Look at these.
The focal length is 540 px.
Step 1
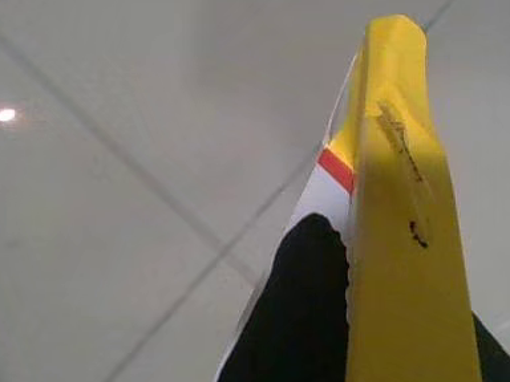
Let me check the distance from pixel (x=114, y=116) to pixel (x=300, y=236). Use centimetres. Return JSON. {"value_cm": 54.6}
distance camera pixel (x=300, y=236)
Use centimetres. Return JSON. {"value_cm": 10.2}
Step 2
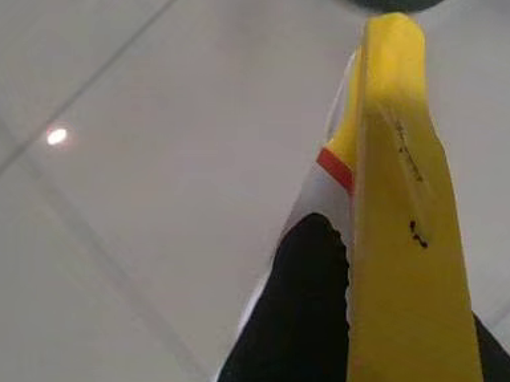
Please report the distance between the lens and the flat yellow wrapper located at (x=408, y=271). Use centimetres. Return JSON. {"value_cm": 7.1}
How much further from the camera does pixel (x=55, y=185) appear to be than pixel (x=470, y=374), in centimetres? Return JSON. {"value_cm": 60.1}
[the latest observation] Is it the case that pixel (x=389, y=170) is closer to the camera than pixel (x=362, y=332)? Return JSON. {"value": false}
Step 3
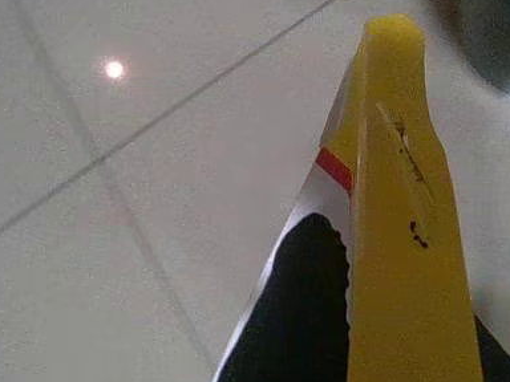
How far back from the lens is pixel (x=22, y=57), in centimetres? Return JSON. {"value_cm": 67.8}
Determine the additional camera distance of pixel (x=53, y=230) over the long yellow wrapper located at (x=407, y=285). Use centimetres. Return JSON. {"value_cm": 57.3}
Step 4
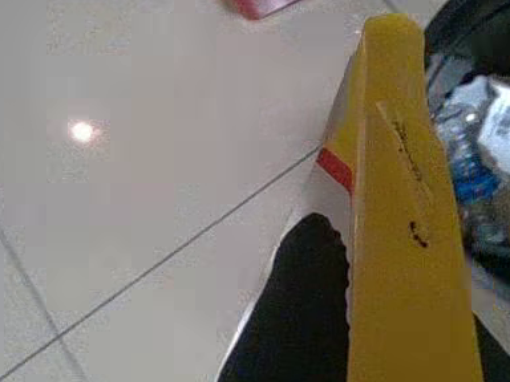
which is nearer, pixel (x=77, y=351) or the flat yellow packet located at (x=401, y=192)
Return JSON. {"value": "flat yellow packet located at (x=401, y=192)"}
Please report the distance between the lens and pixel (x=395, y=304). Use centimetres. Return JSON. {"value_cm": 6.3}
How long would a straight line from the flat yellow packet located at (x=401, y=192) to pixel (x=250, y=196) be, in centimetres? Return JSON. {"value_cm": 53.1}
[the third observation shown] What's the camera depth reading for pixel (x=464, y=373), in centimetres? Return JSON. {"value_cm": 6.1}
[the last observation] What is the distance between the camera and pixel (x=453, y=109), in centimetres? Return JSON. {"value_cm": 48.6}
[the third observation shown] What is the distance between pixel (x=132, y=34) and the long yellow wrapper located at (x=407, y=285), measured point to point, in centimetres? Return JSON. {"value_cm": 62.6}
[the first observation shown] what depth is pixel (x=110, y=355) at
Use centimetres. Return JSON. {"value_cm": 60.4}
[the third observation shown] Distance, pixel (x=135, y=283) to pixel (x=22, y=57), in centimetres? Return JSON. {"value_cm": 30.7}
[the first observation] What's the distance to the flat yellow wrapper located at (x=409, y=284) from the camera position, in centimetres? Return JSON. {"value_cm": 6.9}
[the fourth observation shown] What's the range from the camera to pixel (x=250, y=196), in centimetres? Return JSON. {"value_cm": 60.6}
